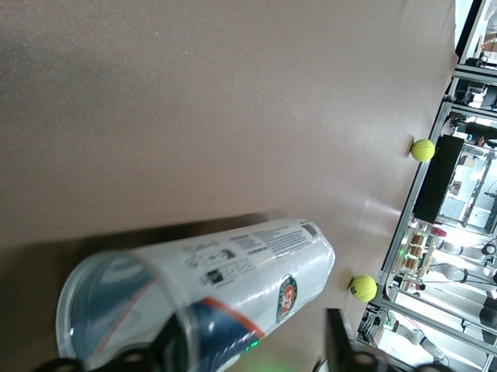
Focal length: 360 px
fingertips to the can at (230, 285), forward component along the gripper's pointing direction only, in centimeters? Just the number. 1.8
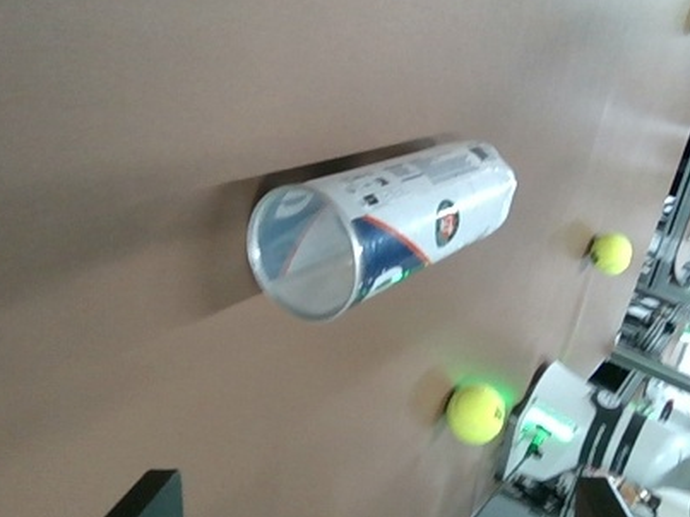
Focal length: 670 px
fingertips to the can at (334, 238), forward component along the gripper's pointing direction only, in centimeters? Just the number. 19.0
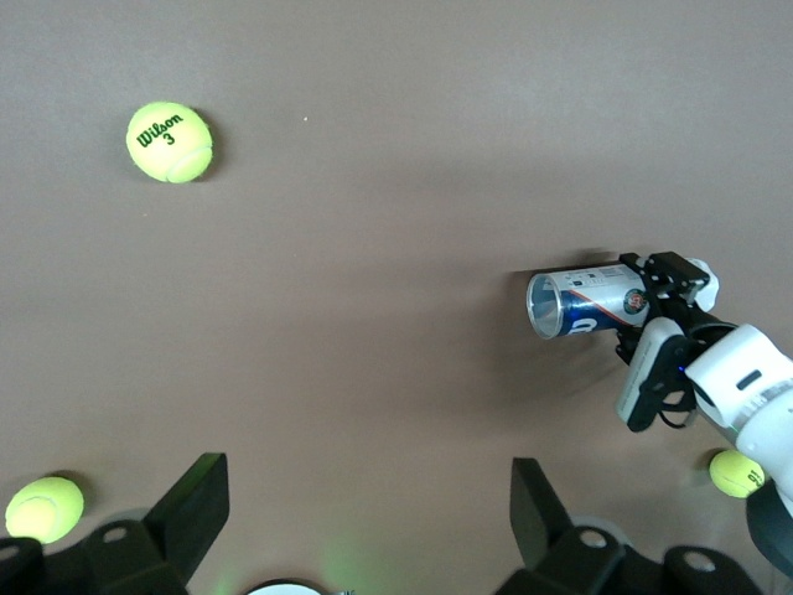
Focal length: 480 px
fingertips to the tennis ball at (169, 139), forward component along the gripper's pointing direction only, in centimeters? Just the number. 24.8
